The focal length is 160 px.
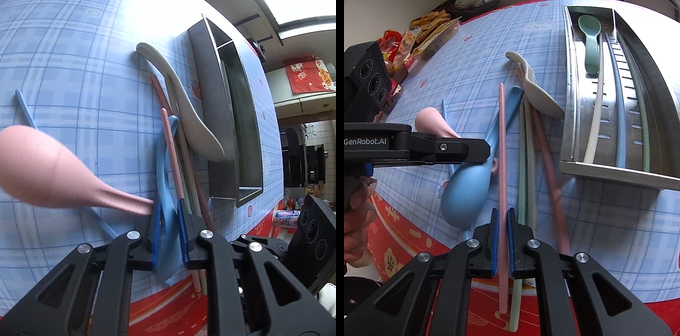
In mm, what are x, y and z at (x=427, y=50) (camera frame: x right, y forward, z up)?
(-240, 322, 349)

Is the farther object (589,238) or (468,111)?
(468,111)

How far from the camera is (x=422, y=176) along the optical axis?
18.8cm

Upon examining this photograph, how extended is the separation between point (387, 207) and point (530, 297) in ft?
0.860

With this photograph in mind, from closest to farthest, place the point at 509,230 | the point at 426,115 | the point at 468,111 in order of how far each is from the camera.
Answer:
the point at 509,230, the point at 426,115, the point at 468,111

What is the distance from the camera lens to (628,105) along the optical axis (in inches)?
4.44

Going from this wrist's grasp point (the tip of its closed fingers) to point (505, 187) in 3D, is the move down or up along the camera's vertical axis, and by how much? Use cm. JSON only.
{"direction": "up", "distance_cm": 2.4}

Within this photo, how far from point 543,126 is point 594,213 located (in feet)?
0.289

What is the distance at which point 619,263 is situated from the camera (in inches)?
3.31

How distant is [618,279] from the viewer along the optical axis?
79 millimetres

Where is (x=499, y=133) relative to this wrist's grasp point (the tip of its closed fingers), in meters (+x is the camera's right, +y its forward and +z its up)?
(-0.004, 0.014, 0.071)

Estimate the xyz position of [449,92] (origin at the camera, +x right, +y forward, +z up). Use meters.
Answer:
(-0.099, 0.224, 0.125)

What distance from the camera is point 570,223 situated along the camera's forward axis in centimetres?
10.9

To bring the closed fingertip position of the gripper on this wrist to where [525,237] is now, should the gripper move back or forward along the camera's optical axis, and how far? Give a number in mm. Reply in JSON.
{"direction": "back", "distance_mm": 41}

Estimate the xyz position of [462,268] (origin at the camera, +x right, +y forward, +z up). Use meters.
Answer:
(-0.022, 0.058, -0.045)

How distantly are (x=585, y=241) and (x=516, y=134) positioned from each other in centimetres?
11.2

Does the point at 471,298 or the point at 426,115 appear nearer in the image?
the point at 471,298

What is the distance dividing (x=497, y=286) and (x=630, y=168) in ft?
0.496

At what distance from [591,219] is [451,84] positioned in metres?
0.273

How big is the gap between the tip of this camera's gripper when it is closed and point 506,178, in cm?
3.1

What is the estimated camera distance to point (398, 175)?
0.717ft

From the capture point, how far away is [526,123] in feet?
0.484

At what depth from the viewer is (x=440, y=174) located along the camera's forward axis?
0.574ft

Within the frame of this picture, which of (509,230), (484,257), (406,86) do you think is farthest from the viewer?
(406,86)

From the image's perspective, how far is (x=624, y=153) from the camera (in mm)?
101

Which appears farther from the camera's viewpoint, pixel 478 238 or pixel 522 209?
pixel 522 209

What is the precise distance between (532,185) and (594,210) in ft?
0.177
